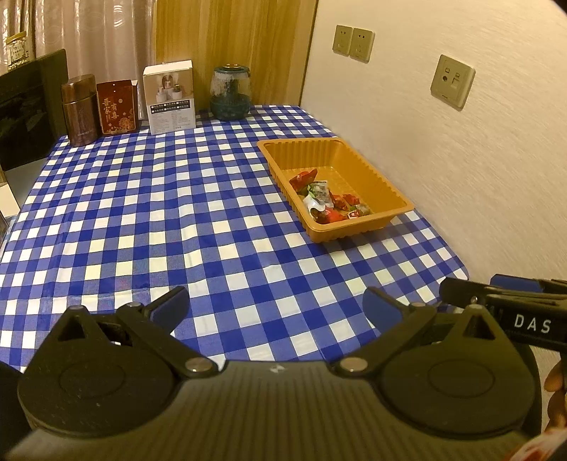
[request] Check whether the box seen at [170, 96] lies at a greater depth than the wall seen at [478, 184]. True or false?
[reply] true
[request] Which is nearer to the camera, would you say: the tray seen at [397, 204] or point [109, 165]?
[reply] the tray seen at [397, 204]
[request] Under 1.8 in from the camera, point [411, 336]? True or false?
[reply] false
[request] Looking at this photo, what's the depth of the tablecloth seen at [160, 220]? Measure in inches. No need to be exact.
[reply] 17 in
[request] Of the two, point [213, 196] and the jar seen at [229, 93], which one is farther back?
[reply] the jar seen at [229, 93]
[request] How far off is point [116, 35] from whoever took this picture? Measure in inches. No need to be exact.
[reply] 40 in
